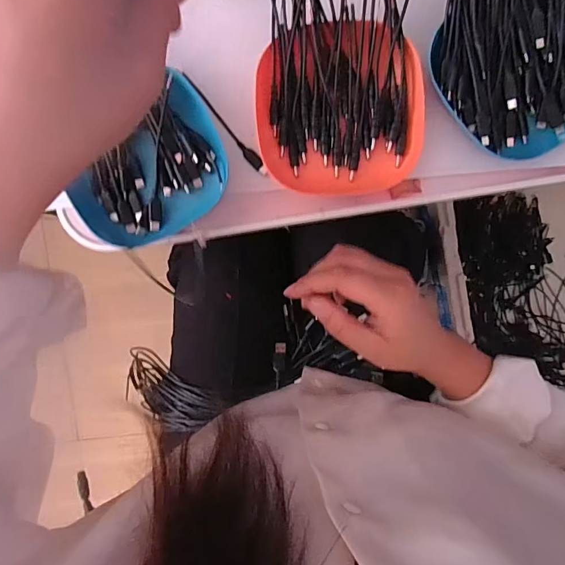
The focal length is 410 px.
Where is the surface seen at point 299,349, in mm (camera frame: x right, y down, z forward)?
(23, 75, 456)

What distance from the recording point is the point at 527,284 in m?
0.79

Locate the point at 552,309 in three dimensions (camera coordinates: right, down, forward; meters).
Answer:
(0.561, 0.056, 0.805)

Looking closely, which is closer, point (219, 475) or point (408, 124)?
point (219, 475)

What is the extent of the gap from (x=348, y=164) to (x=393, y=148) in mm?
41

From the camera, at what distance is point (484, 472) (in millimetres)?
239

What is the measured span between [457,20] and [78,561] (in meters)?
0.43

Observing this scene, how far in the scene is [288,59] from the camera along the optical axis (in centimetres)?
35.5

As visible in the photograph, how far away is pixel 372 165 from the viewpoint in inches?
14.47

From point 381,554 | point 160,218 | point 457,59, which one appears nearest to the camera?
point 381,554

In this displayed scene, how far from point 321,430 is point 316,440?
13mm

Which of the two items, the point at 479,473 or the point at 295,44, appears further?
the point at 295,44

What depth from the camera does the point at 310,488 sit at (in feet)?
0.77

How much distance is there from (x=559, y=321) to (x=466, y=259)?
0.902ft

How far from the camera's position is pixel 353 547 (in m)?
0.20

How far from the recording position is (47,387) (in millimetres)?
951

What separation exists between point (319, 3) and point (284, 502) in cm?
36.0

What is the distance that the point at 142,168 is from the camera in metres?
0.39

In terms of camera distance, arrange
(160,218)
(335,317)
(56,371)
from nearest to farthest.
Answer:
(335,317) → (160,218) → (56,371)

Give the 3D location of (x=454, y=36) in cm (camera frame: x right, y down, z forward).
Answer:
(14.2, -19.9, 33.2)

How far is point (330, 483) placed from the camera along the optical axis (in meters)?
0.24

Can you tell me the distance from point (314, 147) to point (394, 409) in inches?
9.19
